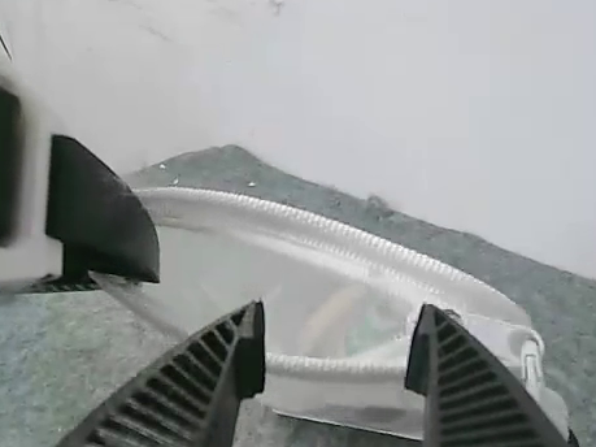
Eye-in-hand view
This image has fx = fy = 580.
Question: What's the z-distance of the white wall at (510, 44) from the camera? Measure in centimetres. Answer in a sentence.
Answer: Measured from the camera, the white wall at (510, 44) is 48.6 cm away.

Question: Which lies at a shorter distance from the camera: the point at (439, 443) or the point at (543, 73)? Answer in a sentence.
Answer: From the camera's viewpoint, the closer of the point at (439, 443) and the point at (543, 73) is the point at (439, 443).

Question: Are the camera and the point at (547, 91) more than 100 cm apart?
Answer: no

Question: Please report the distance between the lens and the point at (468, 91). Measure in centimetres. Answer in a sentence.
Answer: In this image, the depth of the point at (468, 91) is roughly 52.5 cm.

Question: what depth is the point at (540, 439) at
Measure in centimetres. Answer in a sentence.
Answer: The image puts the point at (540, 439) at a depth of 8.4 cm.

Question: Tell me whether the point at (542, 61) is closer to the camera than the point at (405, 124).
Answer: yes

